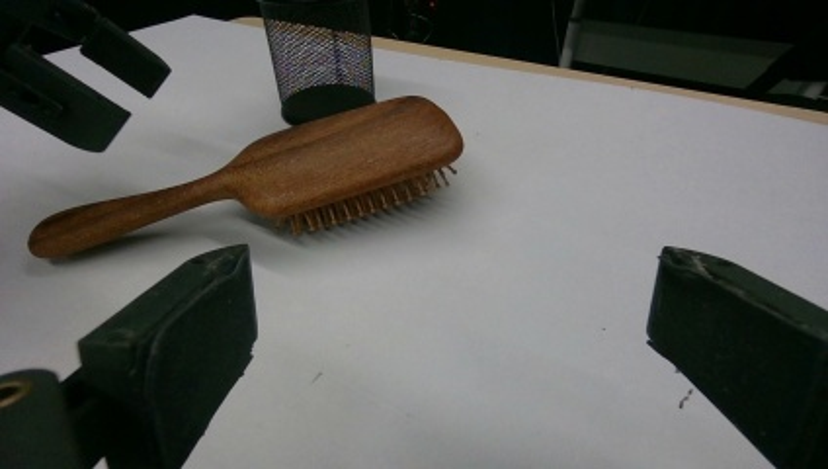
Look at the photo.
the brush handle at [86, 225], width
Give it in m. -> 0.018m.
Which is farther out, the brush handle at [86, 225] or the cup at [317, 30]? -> The cup.
